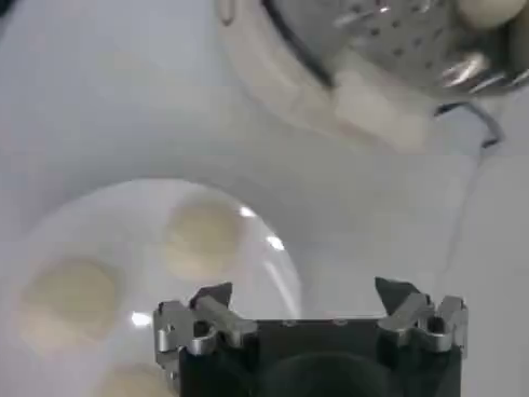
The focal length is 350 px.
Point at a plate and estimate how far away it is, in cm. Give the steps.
Pixel: (108, 228)
Opposite edges: (84, 198), (153, 373)
Size in the image = √((153 - 84)² + (373 - 198)²) = 188 px
Physical size ≈ 19.5 cm
Distance from the camera = focal length × physical size / size in the image = 350 × 19.5 / 188 = 36.3 cm
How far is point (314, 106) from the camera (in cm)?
28.7
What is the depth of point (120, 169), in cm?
36.1
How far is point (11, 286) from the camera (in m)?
0.314
